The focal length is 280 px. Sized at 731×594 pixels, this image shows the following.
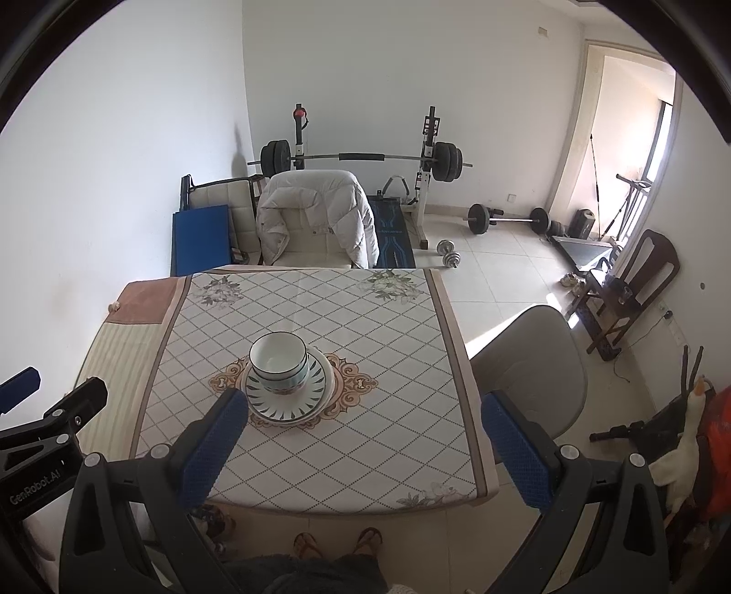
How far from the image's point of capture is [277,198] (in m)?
1.203

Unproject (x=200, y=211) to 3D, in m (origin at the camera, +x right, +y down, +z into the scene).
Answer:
(-0.814, -0.491, 1.180)

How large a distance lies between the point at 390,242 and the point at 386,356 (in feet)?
4.601

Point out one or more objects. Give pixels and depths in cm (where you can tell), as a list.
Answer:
- grey chair [535, 366]: 65.4 cm
- duck toy [685, 448]

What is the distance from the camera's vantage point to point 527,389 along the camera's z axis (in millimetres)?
659

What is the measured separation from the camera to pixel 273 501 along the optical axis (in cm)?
43.9

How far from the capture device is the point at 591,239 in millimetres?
2454

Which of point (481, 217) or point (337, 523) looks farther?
point (481, 217)

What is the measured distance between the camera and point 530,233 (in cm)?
250.0

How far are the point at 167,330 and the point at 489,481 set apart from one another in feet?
3.075

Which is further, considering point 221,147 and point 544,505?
point 221,147

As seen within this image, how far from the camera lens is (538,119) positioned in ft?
5.745

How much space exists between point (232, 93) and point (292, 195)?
122.0 cm

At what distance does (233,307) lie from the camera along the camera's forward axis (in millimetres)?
773

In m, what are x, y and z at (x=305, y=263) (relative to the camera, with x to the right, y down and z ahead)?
(-0.289, -0.231, 1.380)

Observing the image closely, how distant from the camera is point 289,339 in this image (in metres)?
0.561

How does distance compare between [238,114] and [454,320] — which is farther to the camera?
[238,114]

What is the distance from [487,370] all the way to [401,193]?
75.29 inches
